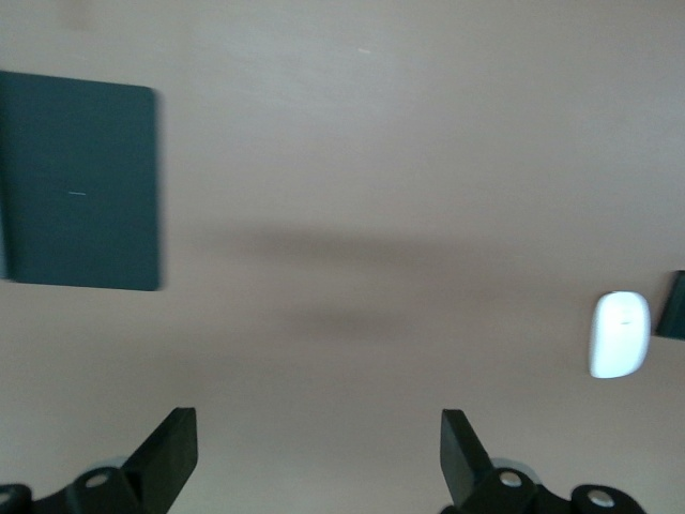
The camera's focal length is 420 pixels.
Could you check which is nearer to the camera, the point at (230, 213) or the point at (369, 432)? point at (230, 213)
The point at (588, 389) is how far from the camera (mm)? 525
Quick one: the point at (472, 435) nearer the lens than the point at (387, 193)? Reply YES or NO. YES
